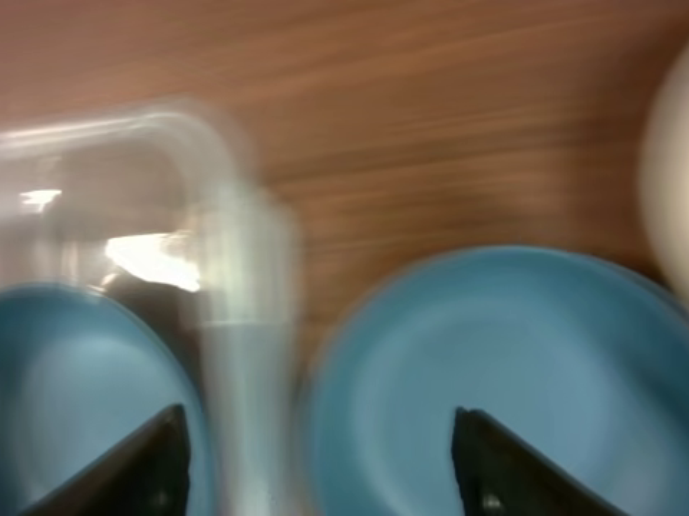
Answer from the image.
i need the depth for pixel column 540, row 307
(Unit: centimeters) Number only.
26.4
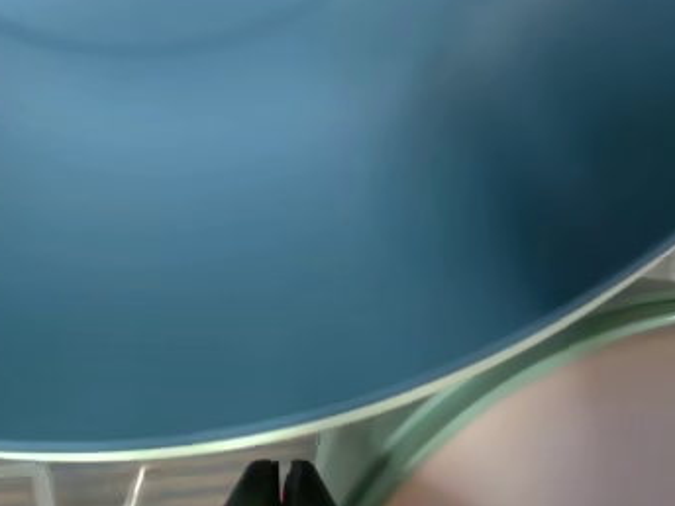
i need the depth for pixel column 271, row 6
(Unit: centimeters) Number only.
12.4
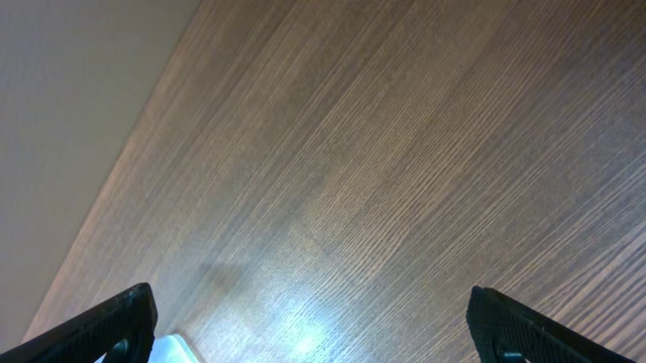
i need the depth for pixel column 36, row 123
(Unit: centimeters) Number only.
39.3
